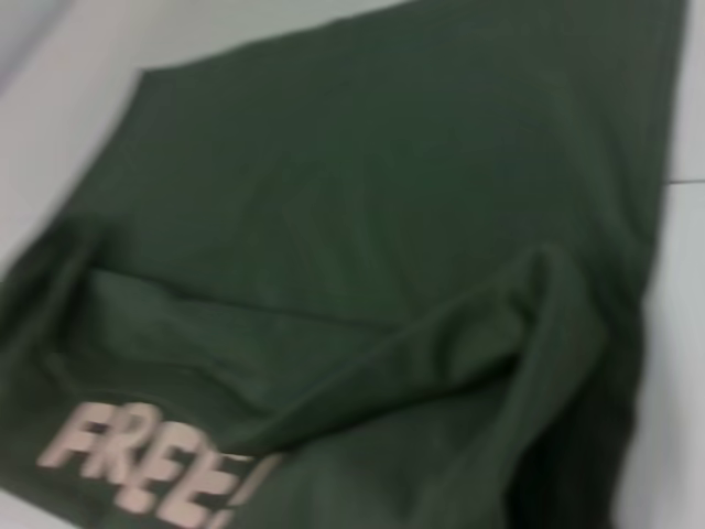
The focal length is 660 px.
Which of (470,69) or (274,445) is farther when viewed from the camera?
(470,69)

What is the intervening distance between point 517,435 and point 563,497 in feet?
0.10

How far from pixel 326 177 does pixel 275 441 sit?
201 millimetres

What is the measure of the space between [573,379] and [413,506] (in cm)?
9.1

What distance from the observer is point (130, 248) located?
539 millimetres

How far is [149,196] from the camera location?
57.4 centimetres

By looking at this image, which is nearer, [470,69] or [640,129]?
[640,129]

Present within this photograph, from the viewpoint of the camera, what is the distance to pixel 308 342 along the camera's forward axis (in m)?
0.39

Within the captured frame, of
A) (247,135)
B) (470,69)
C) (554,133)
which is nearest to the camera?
(554,133)

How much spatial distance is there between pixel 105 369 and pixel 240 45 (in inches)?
14.35

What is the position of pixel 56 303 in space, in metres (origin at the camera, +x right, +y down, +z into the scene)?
(-0.240, 0.030, 0.536)

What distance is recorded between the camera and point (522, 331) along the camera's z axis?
0.33m

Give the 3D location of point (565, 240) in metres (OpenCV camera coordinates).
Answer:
(0.109, -0.014, 0.354)

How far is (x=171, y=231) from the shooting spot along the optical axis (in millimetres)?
527

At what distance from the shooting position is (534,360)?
12.27 inches

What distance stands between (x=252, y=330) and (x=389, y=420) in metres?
0.12

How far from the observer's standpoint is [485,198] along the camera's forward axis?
0.40 metres

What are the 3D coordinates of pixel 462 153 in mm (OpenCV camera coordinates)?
(67, -73, 434)

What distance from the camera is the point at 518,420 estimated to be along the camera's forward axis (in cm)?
29.8

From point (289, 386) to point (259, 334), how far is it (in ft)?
0.16

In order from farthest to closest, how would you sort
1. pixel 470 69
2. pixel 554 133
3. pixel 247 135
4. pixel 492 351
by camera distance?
pixel 247 135 > pixel 470 69 > pixel 554 133 > pixel 492 351

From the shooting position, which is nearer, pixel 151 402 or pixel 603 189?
pixel 603 189

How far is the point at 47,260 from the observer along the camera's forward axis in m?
0.58
